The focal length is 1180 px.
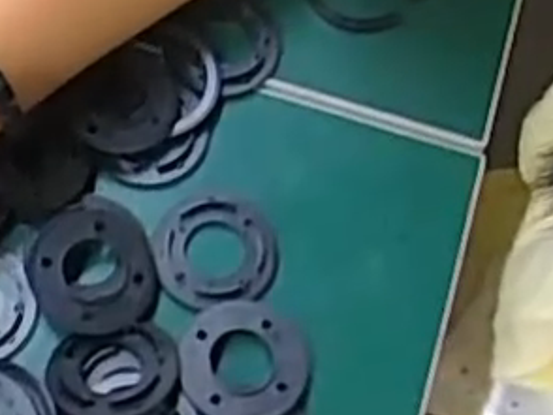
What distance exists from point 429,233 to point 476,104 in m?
0.06

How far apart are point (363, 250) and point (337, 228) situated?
0.50 inches

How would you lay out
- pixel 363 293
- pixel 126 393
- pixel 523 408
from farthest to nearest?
pixel 523 408 > pixel 363 293 > pixel 126 393

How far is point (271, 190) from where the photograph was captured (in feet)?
1.43

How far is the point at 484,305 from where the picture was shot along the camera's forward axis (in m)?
0.54

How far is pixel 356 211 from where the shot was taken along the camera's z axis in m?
0.44

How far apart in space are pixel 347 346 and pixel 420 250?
47 mm

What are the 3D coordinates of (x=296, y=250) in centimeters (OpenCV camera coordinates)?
(0.7, 1.6, 43.1)

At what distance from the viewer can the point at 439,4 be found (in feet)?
1.53

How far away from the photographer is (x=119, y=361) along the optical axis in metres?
0.41

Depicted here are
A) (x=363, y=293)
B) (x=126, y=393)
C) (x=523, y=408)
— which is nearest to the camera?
(x=126, y=393)

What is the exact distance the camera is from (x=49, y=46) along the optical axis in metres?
0.39

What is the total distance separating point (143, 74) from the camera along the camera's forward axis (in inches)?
17.62

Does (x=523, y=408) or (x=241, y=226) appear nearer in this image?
(x=241, y=226)

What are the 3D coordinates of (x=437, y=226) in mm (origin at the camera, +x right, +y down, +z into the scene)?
(59, 7, 441)

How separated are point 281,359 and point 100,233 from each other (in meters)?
0.08

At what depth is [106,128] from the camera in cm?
42.3

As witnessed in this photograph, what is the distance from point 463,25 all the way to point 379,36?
0.03 metres

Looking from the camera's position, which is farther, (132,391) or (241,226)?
(241,226)

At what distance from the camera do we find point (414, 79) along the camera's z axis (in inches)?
18.05

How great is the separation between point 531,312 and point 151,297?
139mm

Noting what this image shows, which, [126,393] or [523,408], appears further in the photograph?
[523,408]

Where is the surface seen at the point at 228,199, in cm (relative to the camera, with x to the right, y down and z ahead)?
(-1.8, -0.3, 43.2)
